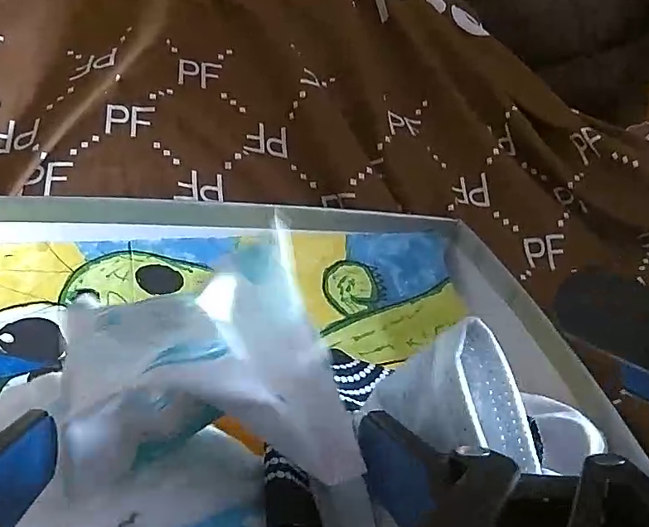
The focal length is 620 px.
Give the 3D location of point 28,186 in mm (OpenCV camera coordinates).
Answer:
(-171, -46, 330)

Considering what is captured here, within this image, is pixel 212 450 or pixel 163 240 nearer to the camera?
pixel 212 450

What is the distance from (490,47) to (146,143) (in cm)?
30.2

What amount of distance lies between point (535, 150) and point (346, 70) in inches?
6.23

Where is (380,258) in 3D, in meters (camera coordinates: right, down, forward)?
(0.034, -0.003, 0.375)

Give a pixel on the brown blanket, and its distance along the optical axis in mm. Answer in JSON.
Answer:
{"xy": [117, 99], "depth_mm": 387}

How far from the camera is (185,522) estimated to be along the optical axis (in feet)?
0.485

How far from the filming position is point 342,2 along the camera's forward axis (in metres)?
0.490

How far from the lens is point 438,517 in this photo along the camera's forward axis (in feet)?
0.273

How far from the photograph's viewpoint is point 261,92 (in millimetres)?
437

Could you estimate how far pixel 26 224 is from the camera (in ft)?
0.990

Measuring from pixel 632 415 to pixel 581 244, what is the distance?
7.07 inches

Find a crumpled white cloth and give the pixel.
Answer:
(201,357)

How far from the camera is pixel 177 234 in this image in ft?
1.106

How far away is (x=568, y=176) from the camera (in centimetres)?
44.0

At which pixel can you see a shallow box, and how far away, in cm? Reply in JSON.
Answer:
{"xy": [508, 287], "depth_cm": 35.0}

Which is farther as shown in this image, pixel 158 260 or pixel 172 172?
pixel 172 172

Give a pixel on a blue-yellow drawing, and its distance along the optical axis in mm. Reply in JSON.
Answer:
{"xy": [117, 282], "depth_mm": 306}

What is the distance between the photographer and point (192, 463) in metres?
0.165

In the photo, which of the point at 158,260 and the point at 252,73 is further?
the point at 252,73

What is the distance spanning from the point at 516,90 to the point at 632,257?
161 millimetres
